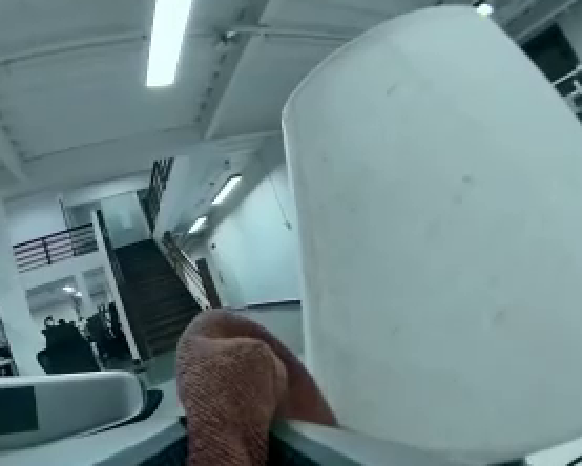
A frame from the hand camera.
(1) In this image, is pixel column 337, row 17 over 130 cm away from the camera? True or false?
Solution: True
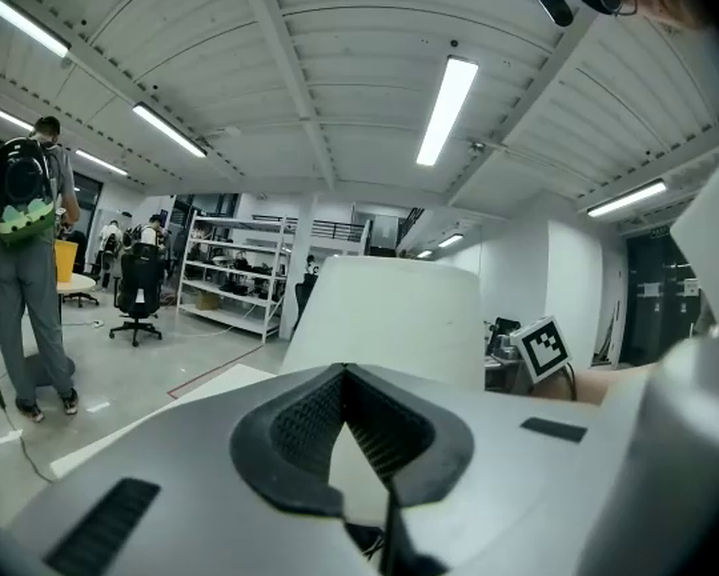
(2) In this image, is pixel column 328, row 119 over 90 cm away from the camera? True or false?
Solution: True
